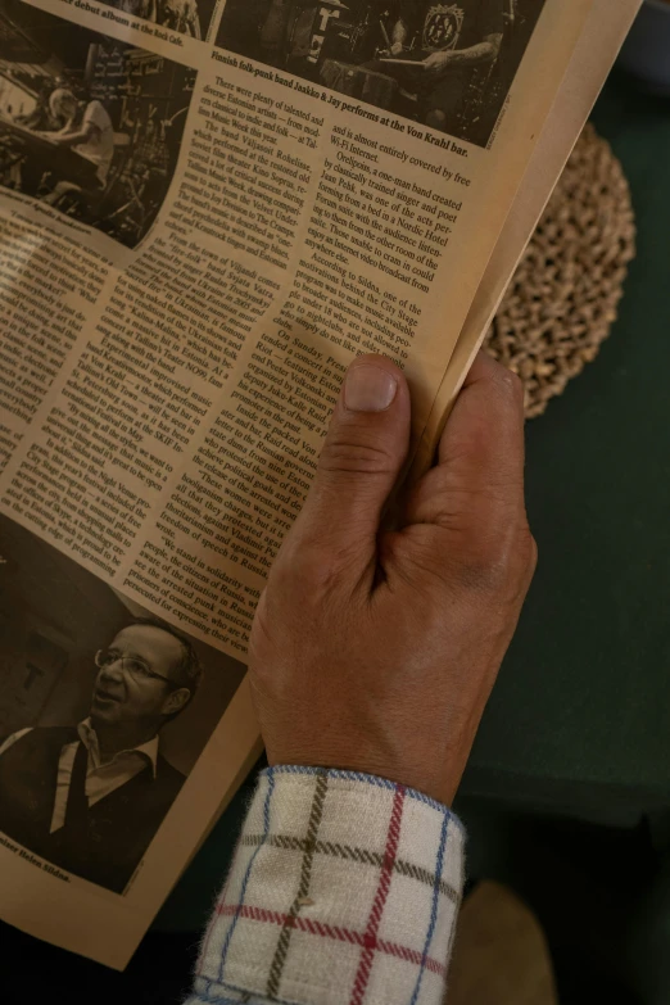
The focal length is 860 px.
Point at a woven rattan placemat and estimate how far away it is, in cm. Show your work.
Pixel: (567, 276)
Edge pixels: (526, 415), (609, 145)
Size in the image = sqrt((609 - 526)^2 + (415 - 145)^2) = 282 px
Physical size: about 14.5 cm
Distance = focal length * physical size / size in the image = 860 * 14.5 / 282 = 44.2 cm
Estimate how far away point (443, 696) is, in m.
0.319
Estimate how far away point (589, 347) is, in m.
0.455
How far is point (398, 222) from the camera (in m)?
0.325
